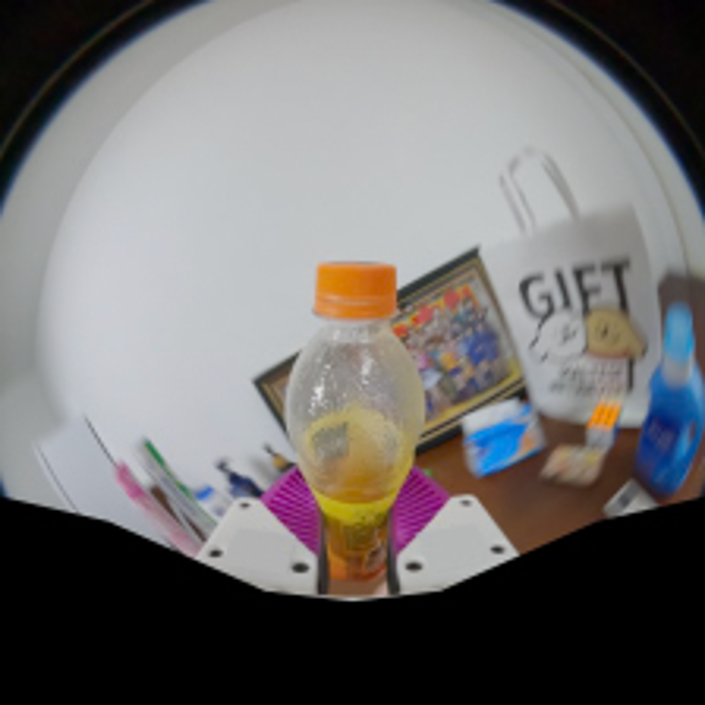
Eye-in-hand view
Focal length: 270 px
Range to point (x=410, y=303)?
58.2 cm
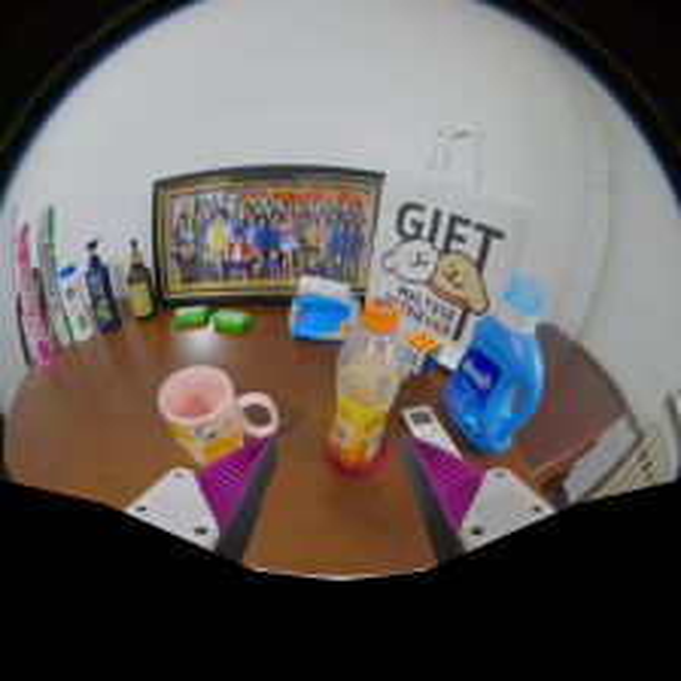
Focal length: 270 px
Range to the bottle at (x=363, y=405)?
23.9 cm
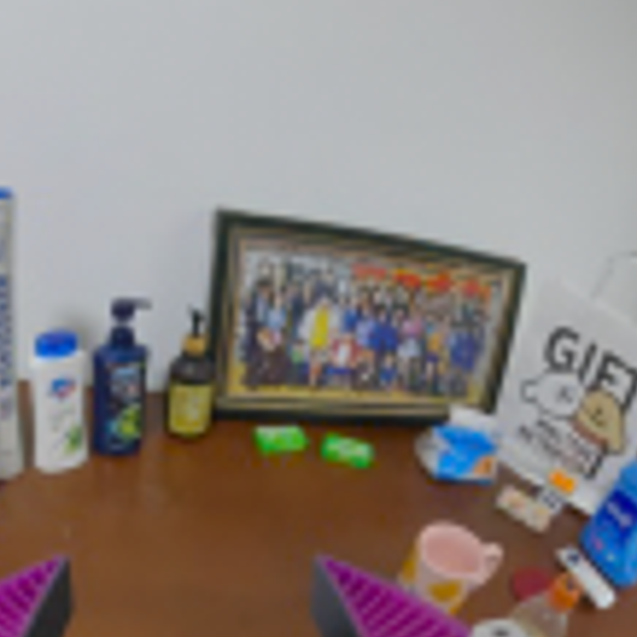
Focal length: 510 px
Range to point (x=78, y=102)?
70.7 cm
